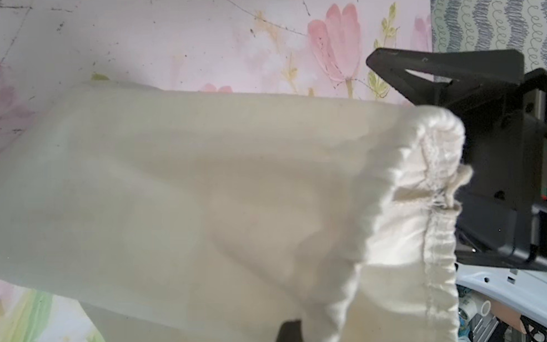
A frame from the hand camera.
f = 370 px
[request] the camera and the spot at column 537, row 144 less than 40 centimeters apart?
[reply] yes
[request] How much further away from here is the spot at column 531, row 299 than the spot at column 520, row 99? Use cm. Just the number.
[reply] 22.4
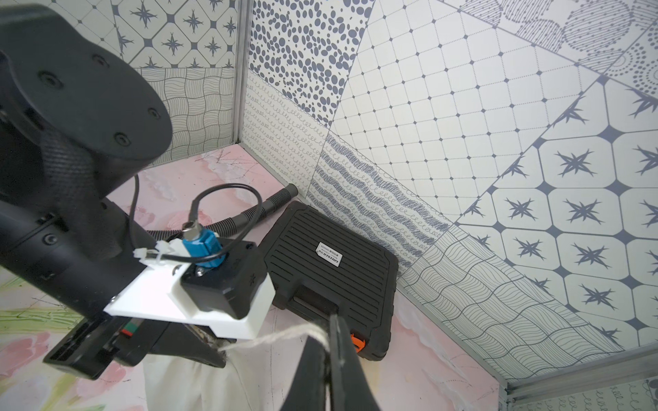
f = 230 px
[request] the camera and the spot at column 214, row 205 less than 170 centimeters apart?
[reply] yes
